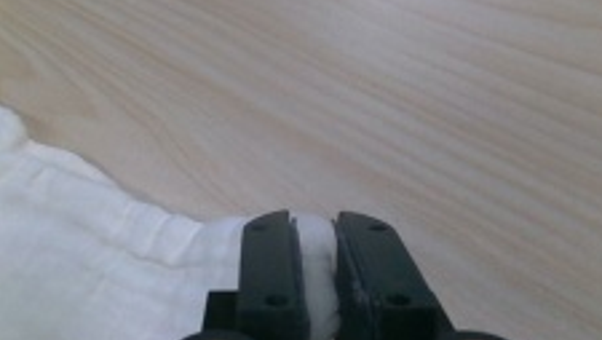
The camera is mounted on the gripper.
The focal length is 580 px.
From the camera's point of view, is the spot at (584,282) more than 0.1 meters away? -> yep
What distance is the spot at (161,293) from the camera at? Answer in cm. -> 13.5
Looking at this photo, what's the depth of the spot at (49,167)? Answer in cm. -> 17.4
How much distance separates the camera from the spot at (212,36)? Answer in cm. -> 21.0
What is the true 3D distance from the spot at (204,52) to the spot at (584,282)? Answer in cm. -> 13.8
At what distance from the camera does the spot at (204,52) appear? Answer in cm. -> 20.5
